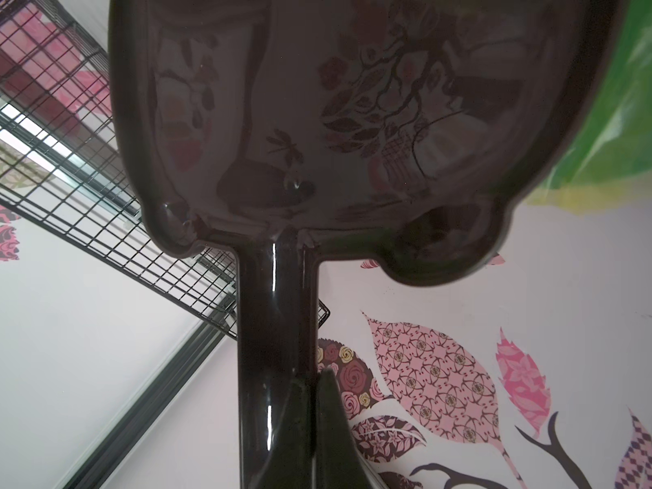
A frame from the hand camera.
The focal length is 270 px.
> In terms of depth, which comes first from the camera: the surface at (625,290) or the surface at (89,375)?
It looks like the surface at (625,290) is nearer.
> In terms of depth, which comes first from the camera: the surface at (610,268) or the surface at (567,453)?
It looks like the surface at (567,453) is nearer.
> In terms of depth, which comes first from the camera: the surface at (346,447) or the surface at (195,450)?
It looks like the surface at (346,447) is nearer.
